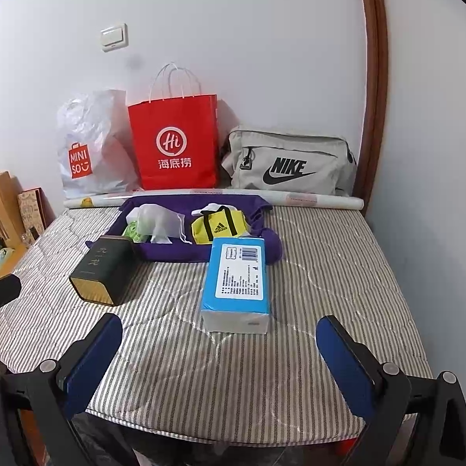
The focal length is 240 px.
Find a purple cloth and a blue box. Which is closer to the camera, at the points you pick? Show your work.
Purple cloth: at (257, 230), depth ≈ 46.2 cm
Blue box: at (235, 299), depth ≈ 31.3 cm
Comparison: 31.3 < 46.2
Answer: blue box
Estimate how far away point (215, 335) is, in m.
0.34
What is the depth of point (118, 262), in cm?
38.5
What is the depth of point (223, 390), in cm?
27.1
